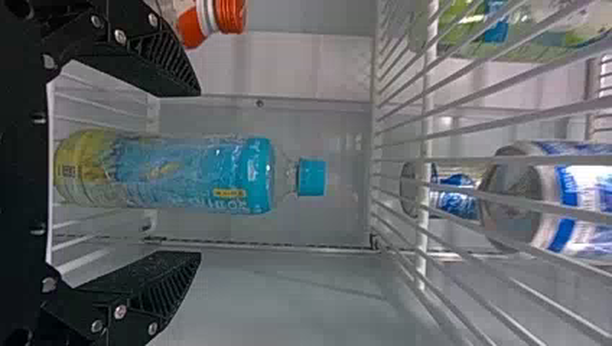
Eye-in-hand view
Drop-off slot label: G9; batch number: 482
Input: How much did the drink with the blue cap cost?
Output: Can't tell from the photo
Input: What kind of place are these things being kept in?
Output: A refrigerator or display cooler with wire shelves
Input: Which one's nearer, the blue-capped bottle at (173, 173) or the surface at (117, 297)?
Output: the surface at (117, 297)
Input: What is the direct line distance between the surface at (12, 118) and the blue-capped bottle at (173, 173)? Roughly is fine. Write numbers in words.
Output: seven inches
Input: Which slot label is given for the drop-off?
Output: The drop-off slot label is G9.
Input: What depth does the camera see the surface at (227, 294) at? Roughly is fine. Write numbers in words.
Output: ten inches
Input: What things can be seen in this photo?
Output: Bottles, cans, white wire racks and black gripper fingers
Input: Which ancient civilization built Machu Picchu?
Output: The Inca
